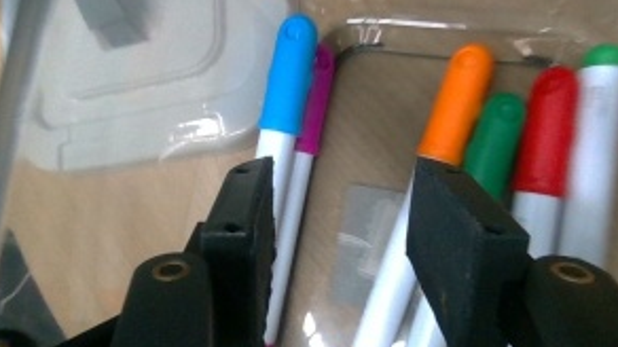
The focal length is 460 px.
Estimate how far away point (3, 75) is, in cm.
26.1
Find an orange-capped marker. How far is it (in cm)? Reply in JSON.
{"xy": [441, 119], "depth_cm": 17.3}
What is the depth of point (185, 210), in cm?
22.4
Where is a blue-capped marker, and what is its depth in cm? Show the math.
Pixel: (288, 72)
Endpoints: (261, 116), (301, 124)
Span in the image = sqrt((301 - 261)^2 + (124 - 116)^2) = 41 px
True span: about 1.6 cm
Depth = focal length * true span / span in the image = 460 * 1.6 / 41 = 18.0 cm
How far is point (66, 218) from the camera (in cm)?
24.4
